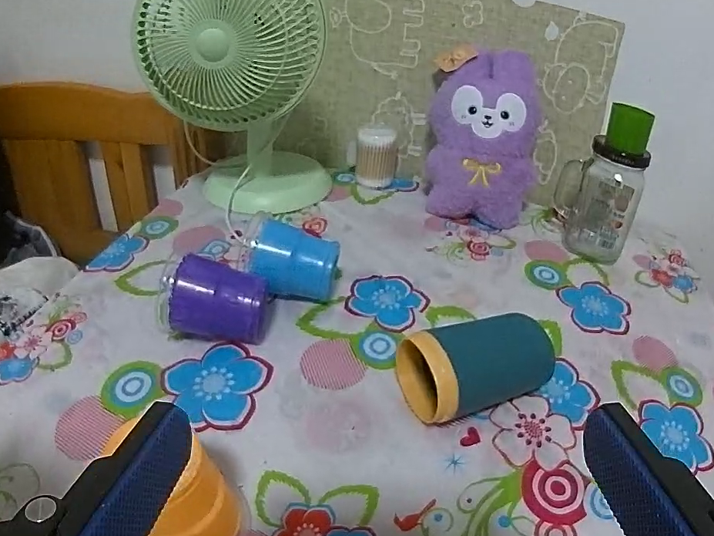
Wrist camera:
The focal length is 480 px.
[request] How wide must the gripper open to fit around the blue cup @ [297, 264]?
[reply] about 82 millimetres
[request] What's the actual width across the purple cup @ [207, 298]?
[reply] about 59 millimetres
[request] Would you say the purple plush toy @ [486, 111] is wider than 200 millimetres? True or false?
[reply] false
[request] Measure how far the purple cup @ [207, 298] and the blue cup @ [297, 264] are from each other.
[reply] about 86 millimetres
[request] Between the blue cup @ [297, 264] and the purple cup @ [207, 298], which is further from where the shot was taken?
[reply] the blue cup
